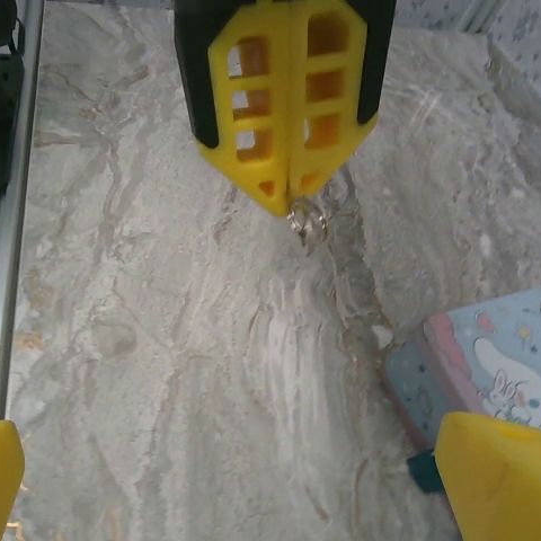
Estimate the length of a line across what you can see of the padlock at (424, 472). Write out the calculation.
Physical span ~ 2.8 cm
Edges: (419, 454), (430, 494)
Span in pixels = sqrt((430 - 419)**2 + (494 - 454)**2) = 41 px
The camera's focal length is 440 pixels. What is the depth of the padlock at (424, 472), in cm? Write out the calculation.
Depth = focal length * physical span / span in pixels = 440 * 2.8 / 41 = 30.0 cm
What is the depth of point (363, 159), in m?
0.500
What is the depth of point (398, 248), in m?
0.431
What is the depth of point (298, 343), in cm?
35.5
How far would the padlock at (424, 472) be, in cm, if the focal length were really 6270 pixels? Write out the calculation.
Depth = focal length * physical span / span in pixels = 6270 * 2.8 / 41 = 428.2 cm
